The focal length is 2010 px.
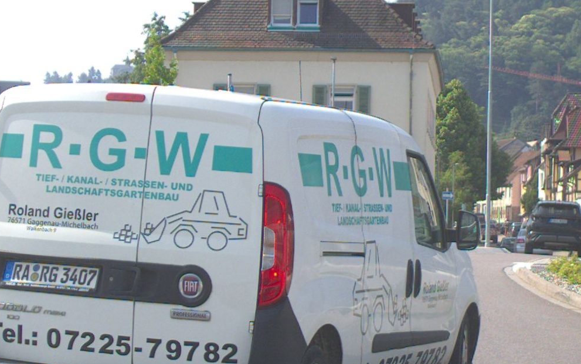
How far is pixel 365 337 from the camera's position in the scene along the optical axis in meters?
10.1

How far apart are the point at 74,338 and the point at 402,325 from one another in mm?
2216

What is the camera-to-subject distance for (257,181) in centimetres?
902

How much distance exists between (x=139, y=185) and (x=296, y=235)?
755 mm

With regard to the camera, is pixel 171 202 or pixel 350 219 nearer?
pixel 171 202

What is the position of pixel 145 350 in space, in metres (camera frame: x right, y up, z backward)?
(-0.66, -0.76, -9.13)

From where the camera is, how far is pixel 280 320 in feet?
29.5

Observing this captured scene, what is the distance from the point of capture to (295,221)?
30.1 ft

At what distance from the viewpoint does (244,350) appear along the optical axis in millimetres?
8986

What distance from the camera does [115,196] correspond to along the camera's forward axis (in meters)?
9.18

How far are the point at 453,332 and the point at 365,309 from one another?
172cm

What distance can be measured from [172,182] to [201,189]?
150mm

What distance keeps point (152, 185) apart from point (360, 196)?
1403mm

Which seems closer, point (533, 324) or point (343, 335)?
point (343, 335)

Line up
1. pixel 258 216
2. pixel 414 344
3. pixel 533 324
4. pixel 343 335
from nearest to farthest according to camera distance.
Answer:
1. pixel 258 216
2. pixel 343 335
3. pixel 414 344
4. pixel 533 324

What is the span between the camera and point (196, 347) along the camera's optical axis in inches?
356

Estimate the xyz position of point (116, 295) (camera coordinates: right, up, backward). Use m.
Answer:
(-0.80, -0.52, -9.19)

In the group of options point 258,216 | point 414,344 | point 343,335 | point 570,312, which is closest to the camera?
point 258,216

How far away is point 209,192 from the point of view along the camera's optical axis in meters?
9.05

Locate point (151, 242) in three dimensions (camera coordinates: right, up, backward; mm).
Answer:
(-629, -269, -9085)

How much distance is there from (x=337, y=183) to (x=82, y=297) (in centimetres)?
144

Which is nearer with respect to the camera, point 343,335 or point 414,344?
point 343,335

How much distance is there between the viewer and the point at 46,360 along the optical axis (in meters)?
9.24
